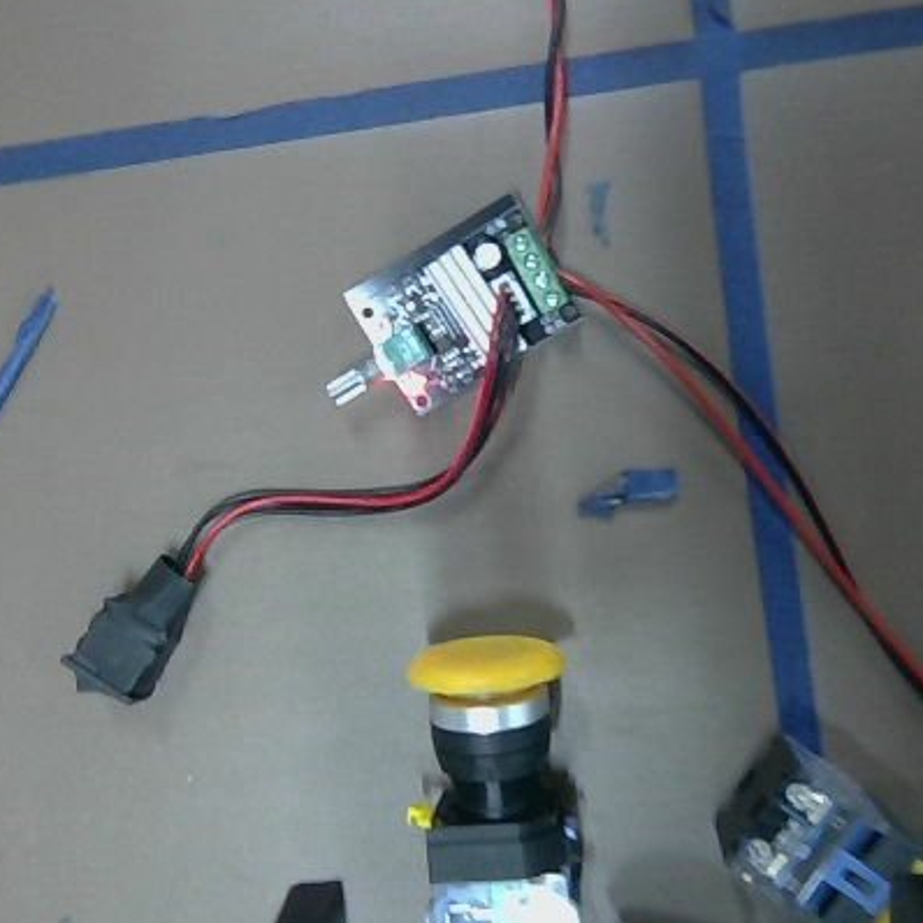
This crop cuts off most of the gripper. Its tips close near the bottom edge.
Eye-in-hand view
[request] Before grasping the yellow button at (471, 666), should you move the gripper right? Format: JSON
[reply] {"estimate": false}
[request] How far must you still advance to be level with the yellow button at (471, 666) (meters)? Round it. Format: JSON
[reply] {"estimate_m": 0.09}
